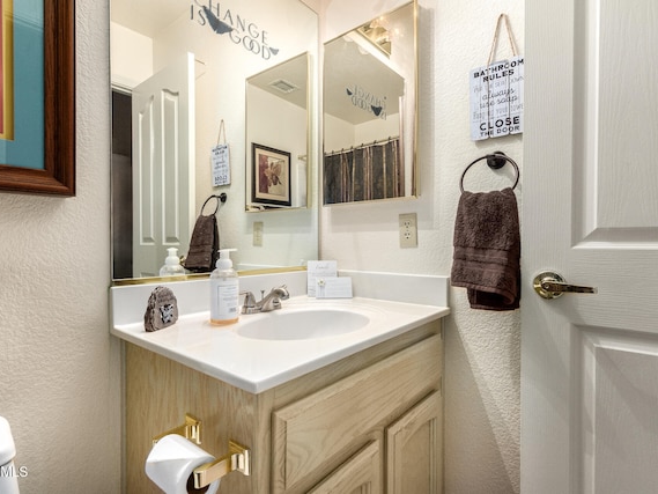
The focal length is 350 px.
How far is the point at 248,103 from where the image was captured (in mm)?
1307

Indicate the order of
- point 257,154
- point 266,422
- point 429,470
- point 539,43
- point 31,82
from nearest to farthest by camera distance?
point 266,422 < point 31,82 < point 539,43 < point 429,470 < point 257,154

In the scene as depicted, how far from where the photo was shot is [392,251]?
129cm

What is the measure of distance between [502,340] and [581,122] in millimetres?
614

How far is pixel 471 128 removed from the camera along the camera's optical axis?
1096 millimetres

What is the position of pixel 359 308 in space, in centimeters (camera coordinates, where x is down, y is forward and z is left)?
(21, 118, -10)

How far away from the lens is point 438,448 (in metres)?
1.13

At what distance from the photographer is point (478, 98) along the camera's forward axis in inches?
42.5

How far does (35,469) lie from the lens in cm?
76

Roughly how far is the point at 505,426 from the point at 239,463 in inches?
33.0

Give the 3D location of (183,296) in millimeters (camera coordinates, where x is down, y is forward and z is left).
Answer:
(144, 1002, 423)

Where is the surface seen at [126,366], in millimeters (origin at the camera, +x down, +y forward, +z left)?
(313, 902, 532)

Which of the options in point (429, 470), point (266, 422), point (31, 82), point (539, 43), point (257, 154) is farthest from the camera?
point (257, 154)

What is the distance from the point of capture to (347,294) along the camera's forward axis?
4.41 ft

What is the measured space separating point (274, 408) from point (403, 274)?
757mm

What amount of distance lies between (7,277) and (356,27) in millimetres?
1363

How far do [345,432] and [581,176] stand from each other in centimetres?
80

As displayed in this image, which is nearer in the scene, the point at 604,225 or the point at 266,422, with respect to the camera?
the point at 266,422

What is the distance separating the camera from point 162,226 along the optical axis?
100 centimetres

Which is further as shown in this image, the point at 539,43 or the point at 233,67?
the point at 233,67

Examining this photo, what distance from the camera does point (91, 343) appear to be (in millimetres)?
847

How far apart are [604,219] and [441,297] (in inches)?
19.0

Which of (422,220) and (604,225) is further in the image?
(422,220)
